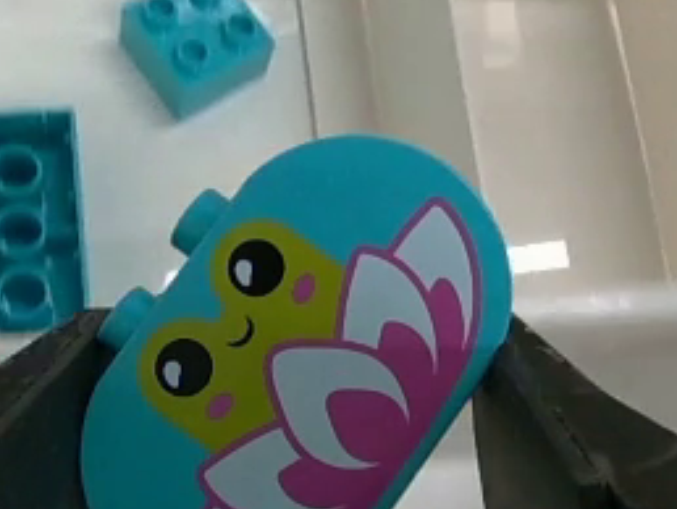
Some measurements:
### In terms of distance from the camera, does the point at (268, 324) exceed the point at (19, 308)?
No

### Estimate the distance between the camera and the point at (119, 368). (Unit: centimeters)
12.6cm

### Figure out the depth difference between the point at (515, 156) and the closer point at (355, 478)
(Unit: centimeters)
19.0cm

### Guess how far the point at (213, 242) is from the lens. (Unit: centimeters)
12.8cm

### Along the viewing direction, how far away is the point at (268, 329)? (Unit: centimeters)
12.6cm

